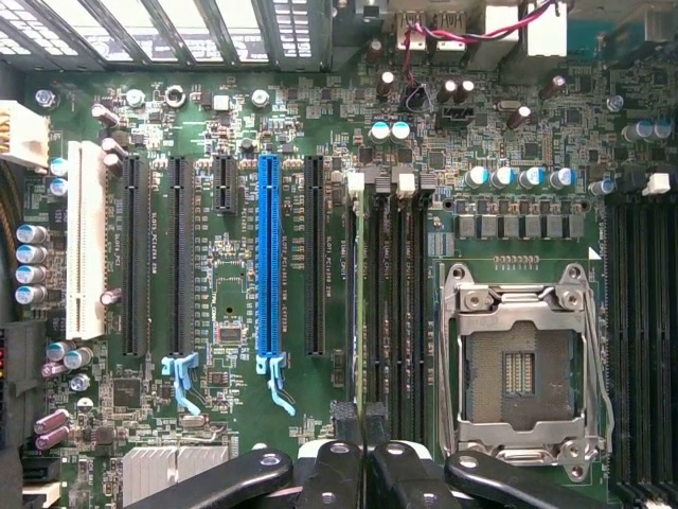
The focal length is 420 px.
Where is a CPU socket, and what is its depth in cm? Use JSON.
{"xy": [523, 366], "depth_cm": 19.7}
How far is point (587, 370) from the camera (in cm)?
19.8
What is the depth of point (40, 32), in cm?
16.7
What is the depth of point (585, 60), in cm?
20.5
